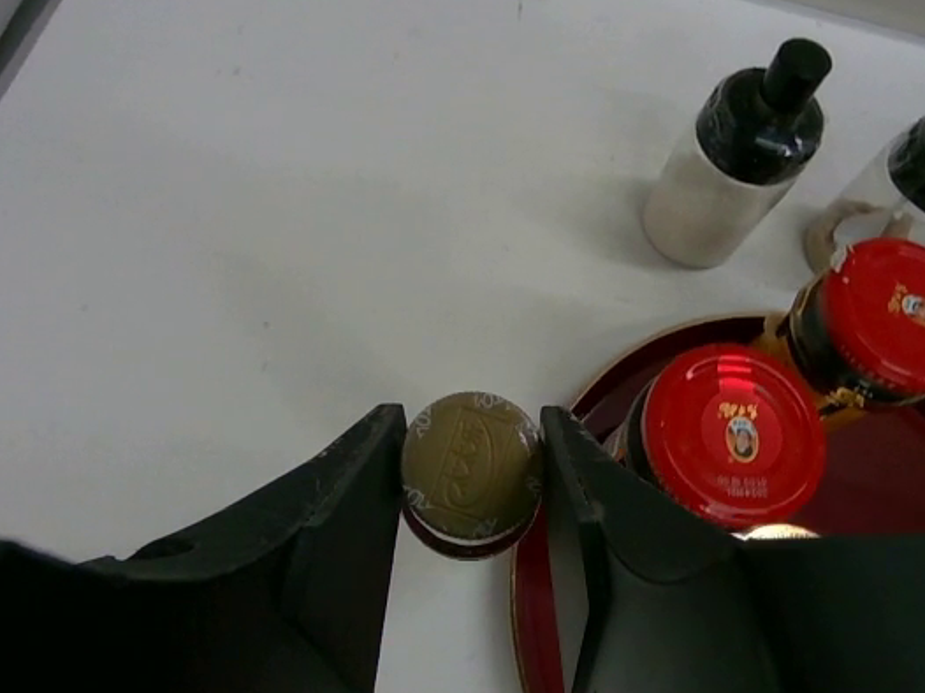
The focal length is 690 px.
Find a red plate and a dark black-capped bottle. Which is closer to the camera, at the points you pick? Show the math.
Red plate: at (899, 477), depth ~ 38.6 cm
Dark black-capped bottle: at (755, 134), depth ~ 32.5 cm
Compare the depths: 32.5 < 38.6
Answer: dark black-capped bottle
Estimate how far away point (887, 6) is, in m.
0.53
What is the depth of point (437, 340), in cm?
38.8
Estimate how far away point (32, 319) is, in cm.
36.6
